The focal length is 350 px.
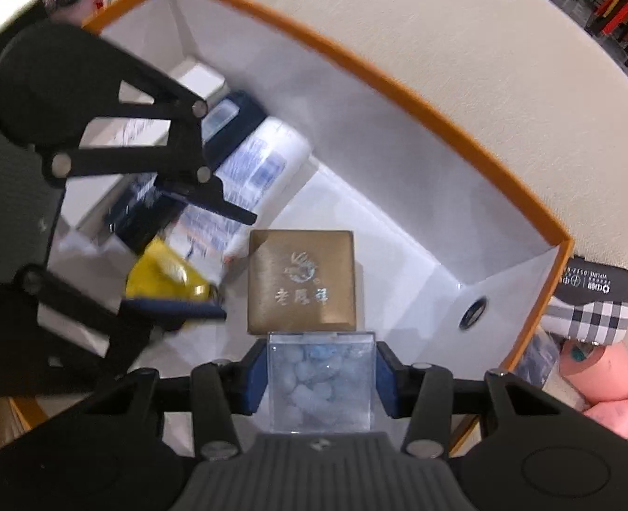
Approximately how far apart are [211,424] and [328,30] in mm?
286

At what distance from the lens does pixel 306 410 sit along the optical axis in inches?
4.74

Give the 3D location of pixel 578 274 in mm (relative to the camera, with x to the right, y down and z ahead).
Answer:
(205, 13, 216)

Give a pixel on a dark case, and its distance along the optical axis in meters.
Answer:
[229,113], 0.233 meters

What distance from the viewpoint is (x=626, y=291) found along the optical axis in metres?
0.20

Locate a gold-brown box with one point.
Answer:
(302,282)

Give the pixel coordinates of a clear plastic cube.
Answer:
(320, 383)

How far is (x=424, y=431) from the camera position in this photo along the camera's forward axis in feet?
0.20

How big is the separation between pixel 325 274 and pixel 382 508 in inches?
5.65

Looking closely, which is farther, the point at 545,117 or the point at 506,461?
the point at 545,117

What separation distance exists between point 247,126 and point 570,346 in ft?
1.05

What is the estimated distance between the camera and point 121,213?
0.21 m

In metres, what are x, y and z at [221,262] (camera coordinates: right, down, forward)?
(-0.058, 0.004, 0.216)

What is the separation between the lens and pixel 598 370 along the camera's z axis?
0.20 metres

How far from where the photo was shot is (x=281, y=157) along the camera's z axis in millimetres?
241

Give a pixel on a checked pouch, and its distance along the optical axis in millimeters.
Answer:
[591, 310], 210 millimeters

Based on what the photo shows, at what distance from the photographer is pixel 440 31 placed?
0.775 feet

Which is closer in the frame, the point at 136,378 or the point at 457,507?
the point at 457,507

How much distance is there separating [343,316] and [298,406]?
2.52 inches

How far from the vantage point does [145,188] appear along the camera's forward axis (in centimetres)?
21.2
